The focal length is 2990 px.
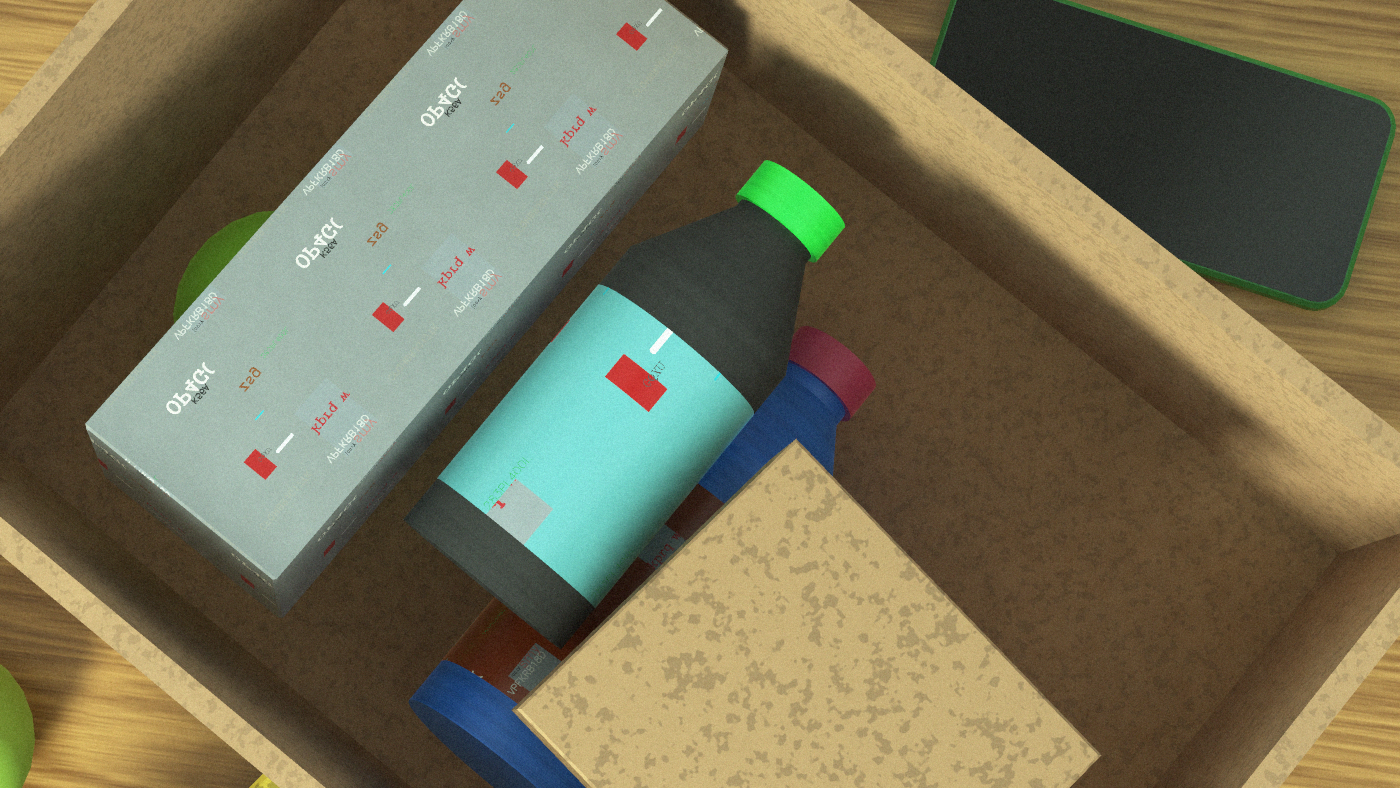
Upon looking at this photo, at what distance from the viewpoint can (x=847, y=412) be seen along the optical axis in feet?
3.009

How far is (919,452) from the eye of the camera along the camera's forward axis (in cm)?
96.5

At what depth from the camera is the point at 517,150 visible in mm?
853

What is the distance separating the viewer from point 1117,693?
0.954 m

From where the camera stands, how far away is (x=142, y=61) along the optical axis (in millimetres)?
857

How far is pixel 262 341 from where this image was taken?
83.2 centimetres

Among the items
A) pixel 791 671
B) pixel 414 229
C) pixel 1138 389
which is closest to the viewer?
pixel 791 671

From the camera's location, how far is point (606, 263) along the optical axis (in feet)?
3.196

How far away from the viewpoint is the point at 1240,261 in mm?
964

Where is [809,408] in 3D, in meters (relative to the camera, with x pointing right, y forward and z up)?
(0.033, 0.904, -0.004)

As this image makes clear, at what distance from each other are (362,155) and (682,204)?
0.156 meters

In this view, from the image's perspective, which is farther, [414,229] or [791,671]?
[414,229]

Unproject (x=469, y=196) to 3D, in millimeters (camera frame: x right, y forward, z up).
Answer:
(-65, 849, 56)

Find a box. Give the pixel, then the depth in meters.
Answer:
(400, 278), 0.841 meters

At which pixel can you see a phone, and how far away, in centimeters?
[1184,139], 96.9 centimeters

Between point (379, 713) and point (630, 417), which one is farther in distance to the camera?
point (379, 713)

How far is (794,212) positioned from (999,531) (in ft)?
0.545

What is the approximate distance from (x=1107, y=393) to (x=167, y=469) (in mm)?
314

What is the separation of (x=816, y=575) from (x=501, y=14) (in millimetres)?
192
